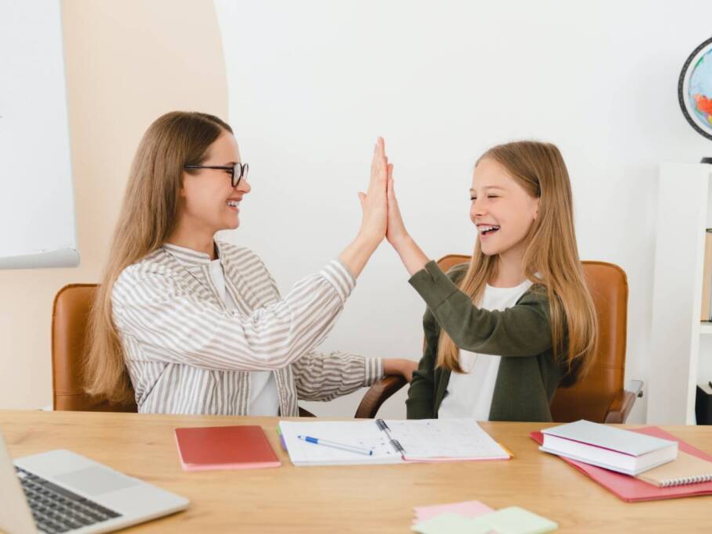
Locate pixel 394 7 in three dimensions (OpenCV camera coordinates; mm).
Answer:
(129, -875, 2895)

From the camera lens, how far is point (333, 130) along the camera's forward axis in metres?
2.93

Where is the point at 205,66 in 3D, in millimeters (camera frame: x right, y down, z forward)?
(-505, -676, 2893)

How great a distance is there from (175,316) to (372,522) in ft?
2.63

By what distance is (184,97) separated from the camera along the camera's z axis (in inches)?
114

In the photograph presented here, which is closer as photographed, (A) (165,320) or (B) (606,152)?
(A) (165,320)

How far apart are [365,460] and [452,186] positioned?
64.3 inches

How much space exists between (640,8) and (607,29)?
0.42 feet

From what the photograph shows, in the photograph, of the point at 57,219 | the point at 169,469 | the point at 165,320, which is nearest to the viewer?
the point at 169,469

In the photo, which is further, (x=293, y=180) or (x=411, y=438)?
(x=293, y=180)

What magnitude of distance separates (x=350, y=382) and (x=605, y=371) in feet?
2.25

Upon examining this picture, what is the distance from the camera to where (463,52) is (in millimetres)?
2911

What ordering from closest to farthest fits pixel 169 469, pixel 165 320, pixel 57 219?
pixel 169 469 < pixel 165 320 < pixel 57 219

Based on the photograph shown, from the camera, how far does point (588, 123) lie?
292 centimetres

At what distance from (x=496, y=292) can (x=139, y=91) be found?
1.45 metres

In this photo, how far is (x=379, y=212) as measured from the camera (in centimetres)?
200

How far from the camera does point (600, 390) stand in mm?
2297

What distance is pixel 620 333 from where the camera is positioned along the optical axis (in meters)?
2.29

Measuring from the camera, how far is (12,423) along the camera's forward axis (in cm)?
166

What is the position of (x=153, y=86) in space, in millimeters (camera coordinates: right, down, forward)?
(-677, -604, 2877)

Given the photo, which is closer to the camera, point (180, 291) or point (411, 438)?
point (411, 438)

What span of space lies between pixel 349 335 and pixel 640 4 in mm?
1497

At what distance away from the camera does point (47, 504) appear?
123 centimetres
